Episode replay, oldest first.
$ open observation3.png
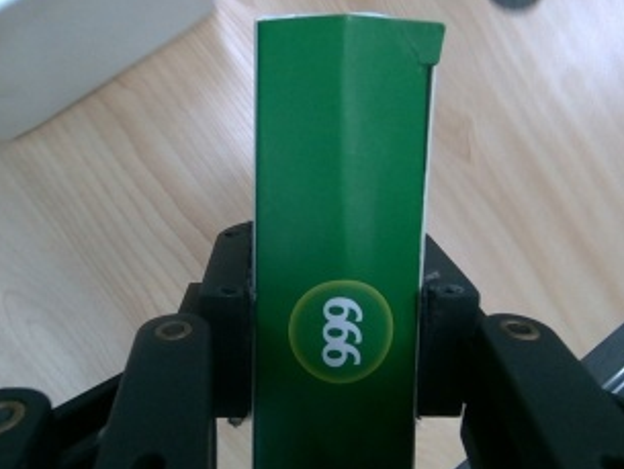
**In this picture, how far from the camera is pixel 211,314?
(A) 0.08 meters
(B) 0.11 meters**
(A) 0.08 meters

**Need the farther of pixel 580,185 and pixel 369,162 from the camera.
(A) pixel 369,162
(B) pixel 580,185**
(B) pixel 580,185

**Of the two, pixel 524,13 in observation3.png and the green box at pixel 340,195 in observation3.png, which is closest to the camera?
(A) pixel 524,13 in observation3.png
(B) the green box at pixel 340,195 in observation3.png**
(B) the green box at pixel 340,195 in observation3.png

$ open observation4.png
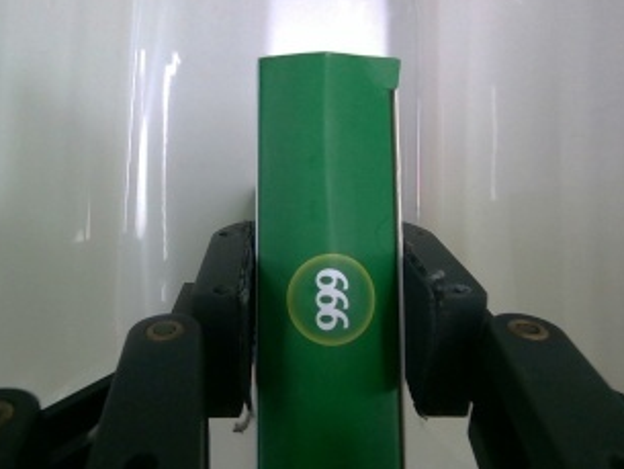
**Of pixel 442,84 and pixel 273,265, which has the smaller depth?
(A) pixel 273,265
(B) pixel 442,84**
(A) pixel 273,265

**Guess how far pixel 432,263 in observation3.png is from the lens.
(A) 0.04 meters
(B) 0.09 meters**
(B) 0.09 meters

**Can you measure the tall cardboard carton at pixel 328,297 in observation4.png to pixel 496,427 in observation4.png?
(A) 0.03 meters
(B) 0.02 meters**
(A) 0.03 meters

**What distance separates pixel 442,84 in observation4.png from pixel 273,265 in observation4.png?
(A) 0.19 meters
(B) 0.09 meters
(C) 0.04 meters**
(A) 0.19 meters

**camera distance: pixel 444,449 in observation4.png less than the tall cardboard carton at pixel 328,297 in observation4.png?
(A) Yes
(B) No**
(B) No

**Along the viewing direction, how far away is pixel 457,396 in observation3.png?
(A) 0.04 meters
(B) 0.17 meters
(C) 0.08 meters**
(C) 0.08 meters

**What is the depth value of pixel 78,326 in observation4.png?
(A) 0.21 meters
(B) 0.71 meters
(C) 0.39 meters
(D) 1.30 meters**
(A) 0.21 meters

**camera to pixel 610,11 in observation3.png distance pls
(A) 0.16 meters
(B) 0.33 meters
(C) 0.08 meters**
(B) 0.33 meters

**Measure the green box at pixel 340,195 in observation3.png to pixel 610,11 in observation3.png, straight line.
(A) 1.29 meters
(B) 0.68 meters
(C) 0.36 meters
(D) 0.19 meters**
(C) 0.36 meters

